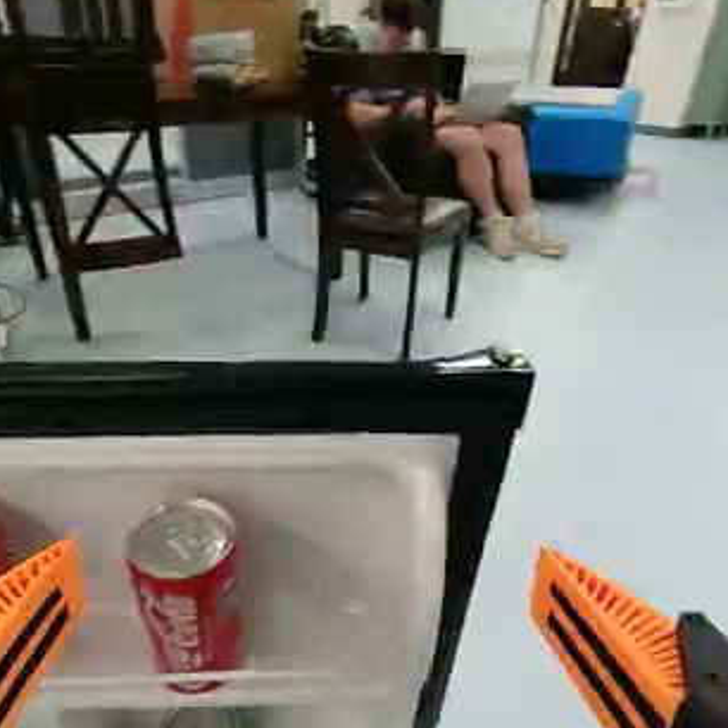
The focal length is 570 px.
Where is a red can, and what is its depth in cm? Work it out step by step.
Location: (184, 548)
Opposite edges: (133, 588), (235, 583)
Size in pixels = sqrt((235 - 133)^2 + (588 - 583)^2) = 102 px
Actual size: about 4.8 cm
Distance = focal length * actual size / size in pixels = 570 * 4.8 / 102 = 26.8 cm
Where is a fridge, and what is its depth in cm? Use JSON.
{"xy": [358, 472], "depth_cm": 27.9}
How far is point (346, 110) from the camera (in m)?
1.591
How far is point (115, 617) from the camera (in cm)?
32.7
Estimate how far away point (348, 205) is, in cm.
186.5
